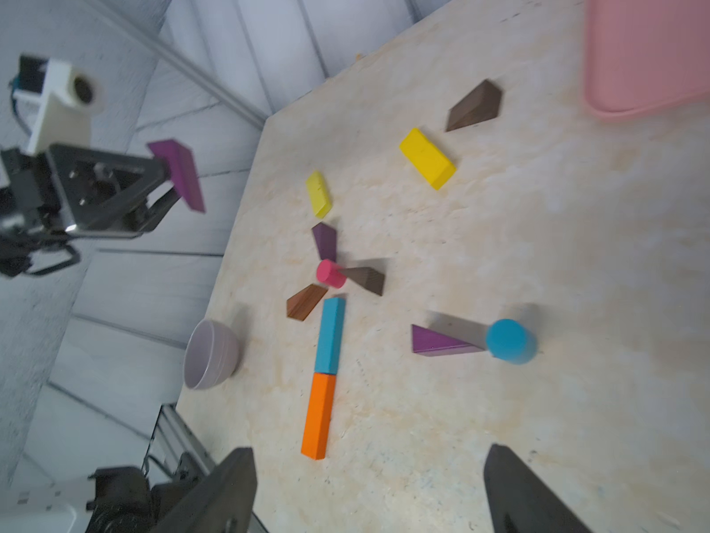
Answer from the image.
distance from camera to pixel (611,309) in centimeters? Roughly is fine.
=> Approximately 20 cm
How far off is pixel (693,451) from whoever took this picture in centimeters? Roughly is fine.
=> Approximately 15 cm
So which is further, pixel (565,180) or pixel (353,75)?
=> Pixel (353,75)
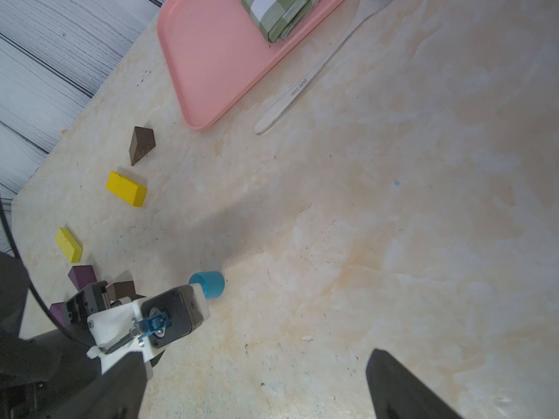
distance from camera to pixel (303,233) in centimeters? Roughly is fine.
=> Approximately 23 cm
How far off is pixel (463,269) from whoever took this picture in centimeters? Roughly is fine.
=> Approximately 18 cm
